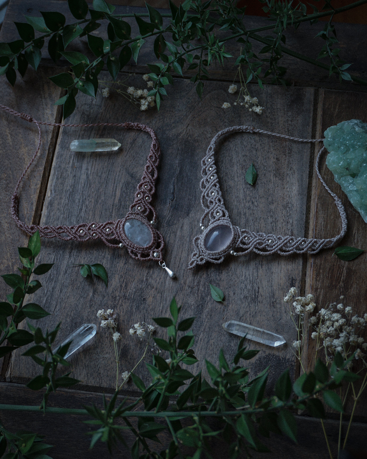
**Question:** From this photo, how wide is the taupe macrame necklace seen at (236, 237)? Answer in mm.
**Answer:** 124 mm

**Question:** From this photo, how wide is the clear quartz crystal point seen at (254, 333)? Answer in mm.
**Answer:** 12 mm

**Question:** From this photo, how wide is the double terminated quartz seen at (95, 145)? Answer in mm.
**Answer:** 12 mm

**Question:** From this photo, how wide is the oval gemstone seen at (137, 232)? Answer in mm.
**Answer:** 19 mm

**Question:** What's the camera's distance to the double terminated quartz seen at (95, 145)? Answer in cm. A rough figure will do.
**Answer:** 54 cm

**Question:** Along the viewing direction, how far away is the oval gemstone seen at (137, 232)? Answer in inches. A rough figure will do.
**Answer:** 20 in

